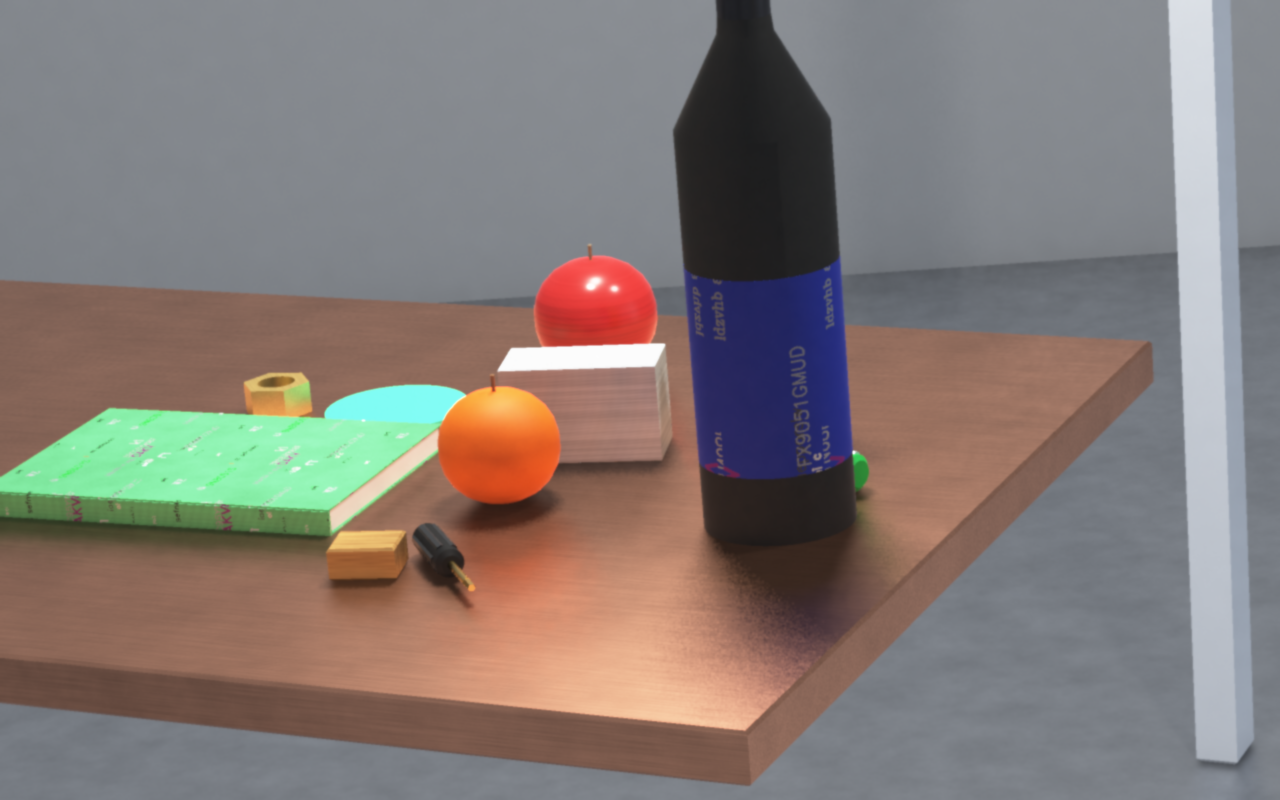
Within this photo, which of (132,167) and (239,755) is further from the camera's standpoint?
(132,167)

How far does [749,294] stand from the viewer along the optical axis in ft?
6.70

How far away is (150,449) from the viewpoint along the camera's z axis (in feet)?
7.53

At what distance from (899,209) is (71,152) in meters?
1.18

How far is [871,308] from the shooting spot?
201.38 inches

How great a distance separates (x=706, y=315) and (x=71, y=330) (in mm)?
718

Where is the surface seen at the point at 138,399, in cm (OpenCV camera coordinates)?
(-33.2, 0.0, 245.3)

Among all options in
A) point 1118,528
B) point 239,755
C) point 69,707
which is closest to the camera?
point 69,707

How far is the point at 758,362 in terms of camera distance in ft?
6.73

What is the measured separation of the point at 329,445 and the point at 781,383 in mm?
348

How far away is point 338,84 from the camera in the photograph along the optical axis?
522.4 cm

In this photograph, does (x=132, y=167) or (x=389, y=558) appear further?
(x=132, y=167)

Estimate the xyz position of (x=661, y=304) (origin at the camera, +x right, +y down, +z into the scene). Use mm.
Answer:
(30, -134, 5217)

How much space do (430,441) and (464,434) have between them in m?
0.13

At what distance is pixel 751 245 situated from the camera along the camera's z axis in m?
2.03

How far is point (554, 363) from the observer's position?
224.6 cm

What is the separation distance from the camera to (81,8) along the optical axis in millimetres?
5202
